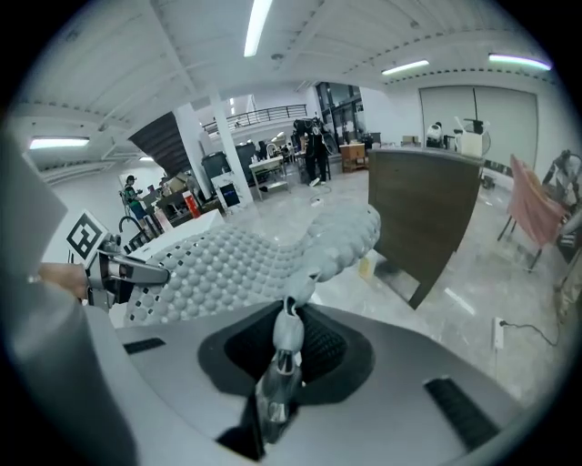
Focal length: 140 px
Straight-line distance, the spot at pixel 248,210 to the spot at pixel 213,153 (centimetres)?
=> 164.8 centimetres.
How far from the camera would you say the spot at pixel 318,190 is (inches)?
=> 105.0 inches.
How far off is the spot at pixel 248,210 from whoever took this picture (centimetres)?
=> 261.4 centimetres.
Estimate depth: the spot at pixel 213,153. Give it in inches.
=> 101.1 inches.
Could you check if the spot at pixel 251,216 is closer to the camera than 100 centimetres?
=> No.
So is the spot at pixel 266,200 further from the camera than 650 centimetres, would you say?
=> No.
